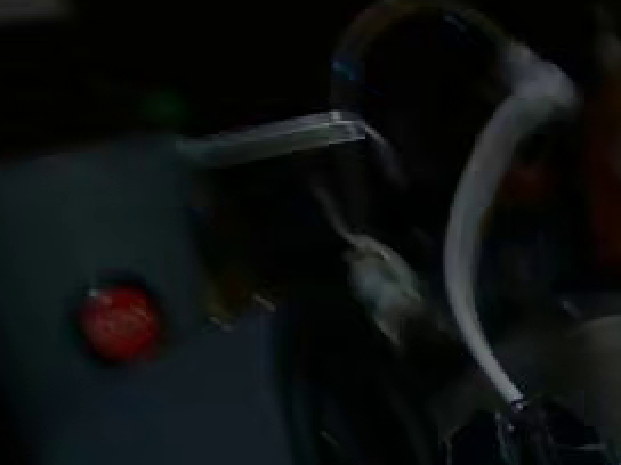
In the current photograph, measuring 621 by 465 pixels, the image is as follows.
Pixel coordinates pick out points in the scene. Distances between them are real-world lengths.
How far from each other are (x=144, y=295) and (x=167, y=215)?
4.5cm

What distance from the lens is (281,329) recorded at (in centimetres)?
31.4

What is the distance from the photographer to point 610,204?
889 mm

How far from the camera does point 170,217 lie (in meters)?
0.48

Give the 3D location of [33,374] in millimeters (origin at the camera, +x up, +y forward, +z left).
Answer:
(-69, 461, 131)

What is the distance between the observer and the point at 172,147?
0.50 m

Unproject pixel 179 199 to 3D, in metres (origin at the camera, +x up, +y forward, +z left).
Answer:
(0.016, 0.496, 0.066)

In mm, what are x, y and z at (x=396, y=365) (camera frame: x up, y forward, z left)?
(-58, 403, -37)

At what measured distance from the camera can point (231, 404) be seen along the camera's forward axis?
0.29 m

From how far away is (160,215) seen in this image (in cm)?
48.1

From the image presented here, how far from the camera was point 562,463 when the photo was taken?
3.26 inches

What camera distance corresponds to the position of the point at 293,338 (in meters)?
0.32

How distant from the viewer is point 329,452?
1.012 ft
